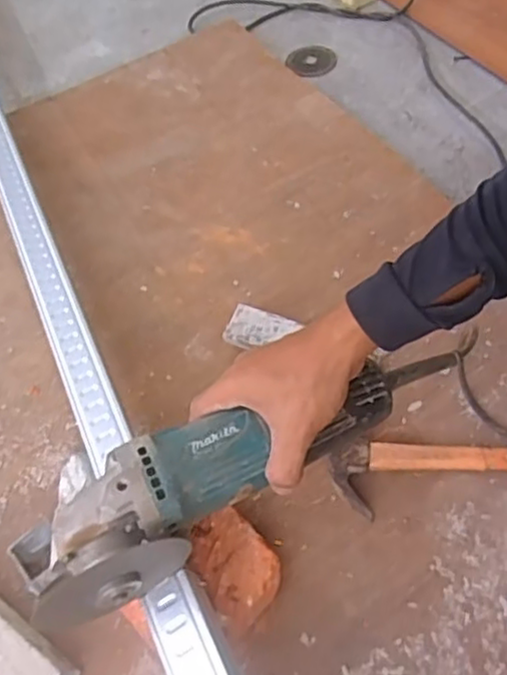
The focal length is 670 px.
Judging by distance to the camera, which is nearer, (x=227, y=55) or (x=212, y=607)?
(x=212, y=607)

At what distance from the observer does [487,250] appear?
407 millimetres

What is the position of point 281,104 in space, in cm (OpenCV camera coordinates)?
(3.9, -32.2, 89.2)

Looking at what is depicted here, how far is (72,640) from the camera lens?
57.6cm

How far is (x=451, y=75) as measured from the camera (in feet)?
2.962

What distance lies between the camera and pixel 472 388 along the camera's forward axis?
0.627m

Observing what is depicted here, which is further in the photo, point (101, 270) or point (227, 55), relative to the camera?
point (227, 55)

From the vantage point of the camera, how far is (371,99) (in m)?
0.897

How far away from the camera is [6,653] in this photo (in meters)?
0.543

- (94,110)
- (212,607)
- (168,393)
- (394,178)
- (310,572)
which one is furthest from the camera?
(94,110)

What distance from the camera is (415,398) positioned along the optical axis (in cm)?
63.4

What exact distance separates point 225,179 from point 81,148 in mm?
209

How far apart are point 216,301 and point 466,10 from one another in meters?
0.651

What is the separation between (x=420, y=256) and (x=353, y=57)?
66.2 cm

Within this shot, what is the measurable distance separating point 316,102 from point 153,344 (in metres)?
0.403

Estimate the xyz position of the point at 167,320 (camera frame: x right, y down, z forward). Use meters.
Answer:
(-0.087, -0.022, 0.722)

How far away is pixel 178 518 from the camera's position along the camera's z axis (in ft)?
1.474

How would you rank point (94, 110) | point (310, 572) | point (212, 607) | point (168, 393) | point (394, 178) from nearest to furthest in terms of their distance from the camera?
point (212, 607)
point (310, 572)
point (168, 393)
point (394, 178)
point (94, 110)

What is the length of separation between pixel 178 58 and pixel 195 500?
746 millimetres

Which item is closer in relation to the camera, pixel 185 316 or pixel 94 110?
pixel 185 316

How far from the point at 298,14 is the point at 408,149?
14.89 inches

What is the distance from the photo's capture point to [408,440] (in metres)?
0.615

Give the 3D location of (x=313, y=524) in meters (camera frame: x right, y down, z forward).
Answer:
(0.053, 0.154, 0.588)
